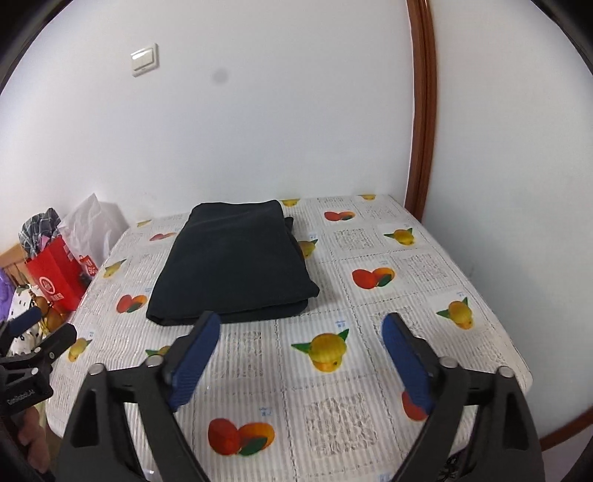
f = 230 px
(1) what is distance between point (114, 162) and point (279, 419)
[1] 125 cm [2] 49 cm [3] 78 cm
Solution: [3] 78 cm
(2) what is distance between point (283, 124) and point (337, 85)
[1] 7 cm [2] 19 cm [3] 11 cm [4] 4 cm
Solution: [2] 19 cm
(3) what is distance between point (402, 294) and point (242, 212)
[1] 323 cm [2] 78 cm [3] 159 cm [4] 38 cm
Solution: [4] 38 cm
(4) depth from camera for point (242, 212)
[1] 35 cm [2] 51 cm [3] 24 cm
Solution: [2] 51 cm
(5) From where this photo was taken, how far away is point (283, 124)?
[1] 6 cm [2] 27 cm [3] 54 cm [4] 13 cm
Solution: [3] 54 cm
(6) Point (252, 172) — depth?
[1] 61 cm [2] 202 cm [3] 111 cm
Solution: [1] 61 cm
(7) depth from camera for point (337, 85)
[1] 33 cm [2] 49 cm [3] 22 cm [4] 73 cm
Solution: [2] 49 cm
